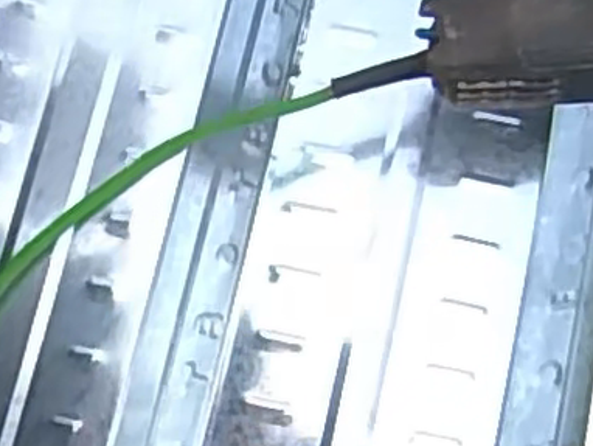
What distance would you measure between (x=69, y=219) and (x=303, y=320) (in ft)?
0.417

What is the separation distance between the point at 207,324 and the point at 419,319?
0.356 ft

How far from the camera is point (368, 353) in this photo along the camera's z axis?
0.528m

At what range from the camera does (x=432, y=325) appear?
530 mm

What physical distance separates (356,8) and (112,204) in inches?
6.94

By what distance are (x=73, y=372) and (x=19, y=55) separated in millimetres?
161

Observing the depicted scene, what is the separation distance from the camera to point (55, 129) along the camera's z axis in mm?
520

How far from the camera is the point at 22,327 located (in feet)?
1.653

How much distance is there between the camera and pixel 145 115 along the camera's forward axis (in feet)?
1.696

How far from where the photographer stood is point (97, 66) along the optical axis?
0.524 meters

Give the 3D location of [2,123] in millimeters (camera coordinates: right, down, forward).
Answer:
(-144, -49, 523)

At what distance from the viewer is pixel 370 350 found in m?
0.529

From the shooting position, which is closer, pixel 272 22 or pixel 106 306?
pixel 106 306

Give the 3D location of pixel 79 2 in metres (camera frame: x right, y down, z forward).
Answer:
(-0.109, -0.111, 0.534)

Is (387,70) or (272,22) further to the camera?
(272,22)

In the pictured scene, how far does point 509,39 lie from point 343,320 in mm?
167

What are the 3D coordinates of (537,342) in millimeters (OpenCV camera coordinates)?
(122, 60, 513)

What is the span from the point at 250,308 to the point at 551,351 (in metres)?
0.154

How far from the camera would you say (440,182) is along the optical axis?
1.802 feet

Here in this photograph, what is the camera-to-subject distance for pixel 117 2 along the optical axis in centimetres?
53.3
